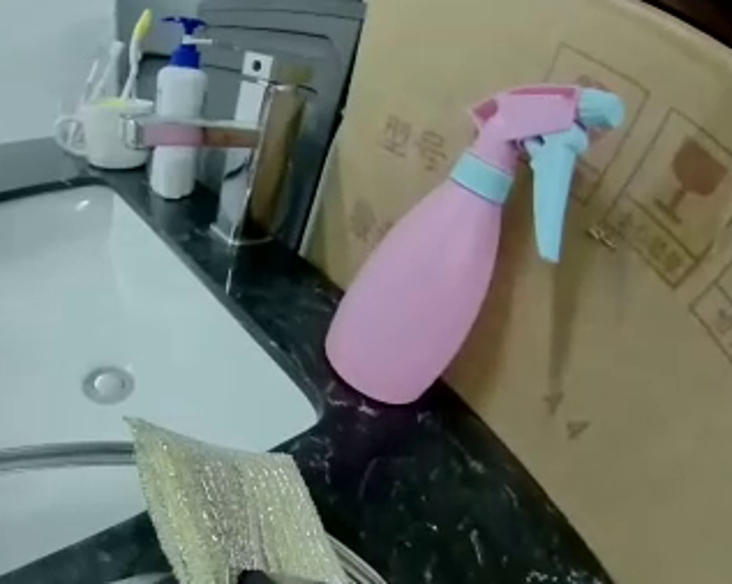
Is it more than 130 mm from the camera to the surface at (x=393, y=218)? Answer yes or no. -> yes
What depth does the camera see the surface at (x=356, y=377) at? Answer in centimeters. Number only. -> 23.6
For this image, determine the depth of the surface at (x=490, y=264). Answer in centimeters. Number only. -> 21.4
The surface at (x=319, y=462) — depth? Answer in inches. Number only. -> 7.0
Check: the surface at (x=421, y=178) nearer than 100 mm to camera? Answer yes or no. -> no
